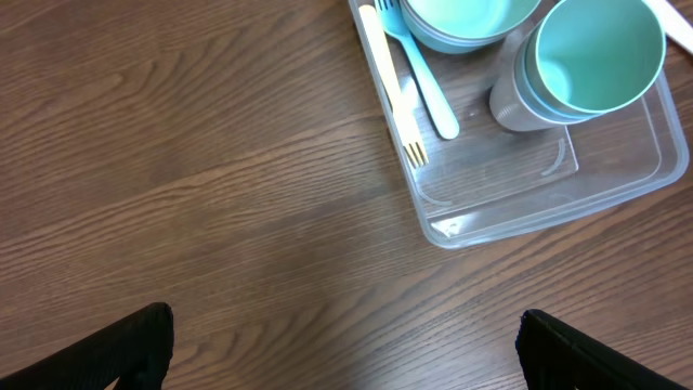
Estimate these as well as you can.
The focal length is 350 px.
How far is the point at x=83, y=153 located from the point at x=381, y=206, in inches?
roughly 12.0 inches
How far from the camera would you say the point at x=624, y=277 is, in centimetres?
roughly 33.1 centimetres
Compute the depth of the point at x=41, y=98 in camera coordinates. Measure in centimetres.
roughly 35.4 centimetres
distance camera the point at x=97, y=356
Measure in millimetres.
roughly 68 millimetres
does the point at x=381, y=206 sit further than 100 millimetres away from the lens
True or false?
true
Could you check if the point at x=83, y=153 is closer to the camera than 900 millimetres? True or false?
true
